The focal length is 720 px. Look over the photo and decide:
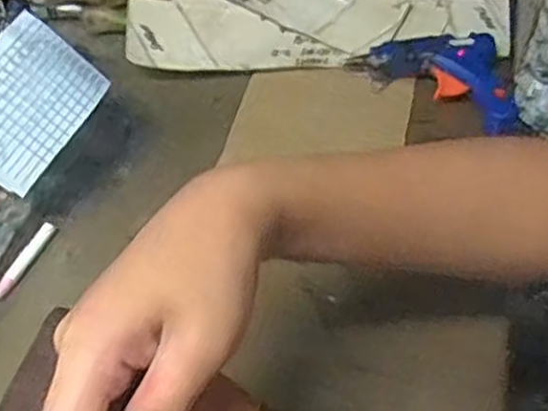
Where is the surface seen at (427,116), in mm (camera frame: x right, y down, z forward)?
(120, -70, 555)

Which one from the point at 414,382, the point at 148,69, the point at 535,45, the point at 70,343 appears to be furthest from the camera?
the point at 148,69

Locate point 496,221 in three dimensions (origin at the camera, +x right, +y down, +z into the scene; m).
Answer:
(0.108, 0.008, 0.340)

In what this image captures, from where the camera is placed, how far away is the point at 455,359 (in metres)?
0.41

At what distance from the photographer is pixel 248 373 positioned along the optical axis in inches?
16.52

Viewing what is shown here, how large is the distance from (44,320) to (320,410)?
0.609 feet

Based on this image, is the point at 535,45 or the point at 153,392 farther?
the point at 535,45

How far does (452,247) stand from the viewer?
34.2 cm

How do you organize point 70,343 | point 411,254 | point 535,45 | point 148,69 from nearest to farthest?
1. point 70,343
2. point 411,254
3. point 535,45
4. point 148,69

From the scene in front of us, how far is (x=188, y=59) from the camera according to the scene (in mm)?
597

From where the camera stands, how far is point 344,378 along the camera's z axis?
1.367 feet

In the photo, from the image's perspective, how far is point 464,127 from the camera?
54.7cm

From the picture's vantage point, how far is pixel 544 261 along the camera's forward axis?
13.75 inches

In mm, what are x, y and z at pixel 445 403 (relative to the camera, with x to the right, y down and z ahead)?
(98, 113, 398)

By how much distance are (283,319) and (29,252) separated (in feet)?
0.58

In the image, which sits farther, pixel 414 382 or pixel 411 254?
pixel 414 382

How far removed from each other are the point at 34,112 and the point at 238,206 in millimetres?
241

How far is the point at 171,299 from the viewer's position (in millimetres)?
248

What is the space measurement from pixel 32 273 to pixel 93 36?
0.25 meters

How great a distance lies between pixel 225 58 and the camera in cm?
60.3

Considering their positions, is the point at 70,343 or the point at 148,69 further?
the point at 148,69

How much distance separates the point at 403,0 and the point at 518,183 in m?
0.34

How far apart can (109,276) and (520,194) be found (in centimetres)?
19.7
